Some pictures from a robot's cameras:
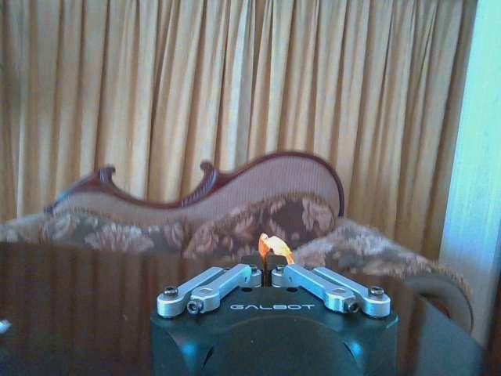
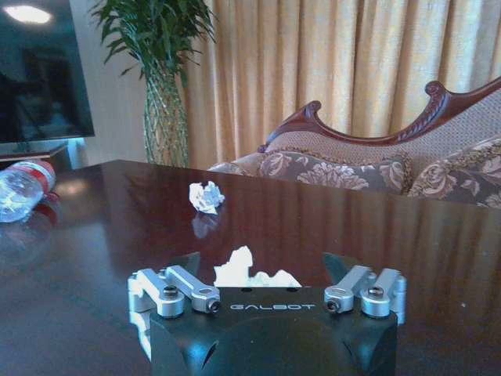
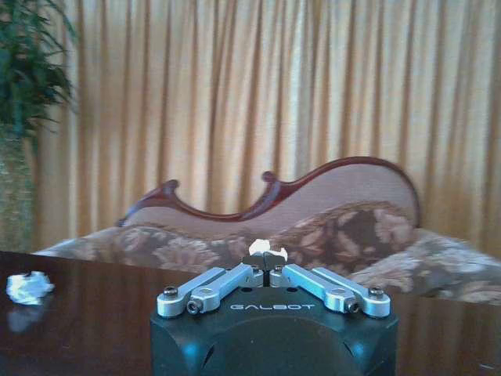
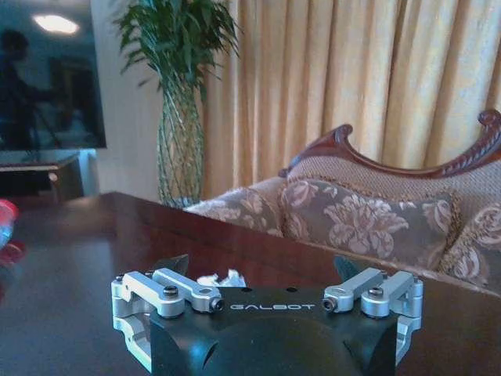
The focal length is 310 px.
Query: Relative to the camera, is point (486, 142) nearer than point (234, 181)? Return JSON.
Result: {"answer": true}
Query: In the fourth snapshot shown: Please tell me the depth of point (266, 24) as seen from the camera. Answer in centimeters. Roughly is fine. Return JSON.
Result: {"answer_cm": 216}
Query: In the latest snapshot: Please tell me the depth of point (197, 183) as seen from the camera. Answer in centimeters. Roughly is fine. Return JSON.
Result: {"answer_cm": 204}
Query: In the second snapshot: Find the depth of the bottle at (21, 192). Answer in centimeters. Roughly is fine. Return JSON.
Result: {"answer_cm": 41}
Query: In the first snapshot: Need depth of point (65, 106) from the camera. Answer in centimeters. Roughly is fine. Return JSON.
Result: {"answer_cm": 222}
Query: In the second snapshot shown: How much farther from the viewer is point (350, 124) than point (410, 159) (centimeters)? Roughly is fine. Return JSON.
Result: {"answer_cm": 71}
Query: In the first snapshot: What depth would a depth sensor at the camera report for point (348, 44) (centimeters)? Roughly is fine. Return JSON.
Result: {"answer_cm": 226}
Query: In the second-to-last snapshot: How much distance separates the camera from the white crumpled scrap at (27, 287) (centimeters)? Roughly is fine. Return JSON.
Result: {"answer_cm": 42}
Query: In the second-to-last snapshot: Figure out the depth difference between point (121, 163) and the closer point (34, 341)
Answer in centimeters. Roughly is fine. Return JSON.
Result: {"answer_cm": 208}
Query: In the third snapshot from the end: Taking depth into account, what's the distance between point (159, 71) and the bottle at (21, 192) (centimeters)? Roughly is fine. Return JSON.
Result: {"answer_cm": 175}
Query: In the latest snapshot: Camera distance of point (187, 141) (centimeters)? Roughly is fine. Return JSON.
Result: {"answer_cm": 192}
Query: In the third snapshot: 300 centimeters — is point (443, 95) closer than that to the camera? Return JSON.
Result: {"answer": true}
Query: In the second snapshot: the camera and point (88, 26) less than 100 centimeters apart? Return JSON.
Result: {"answer": false}
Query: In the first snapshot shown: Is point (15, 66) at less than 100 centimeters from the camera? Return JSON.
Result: {"answer": false}
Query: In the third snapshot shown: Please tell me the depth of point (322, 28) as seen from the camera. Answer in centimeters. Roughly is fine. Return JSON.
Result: {"answer_cm": 214}
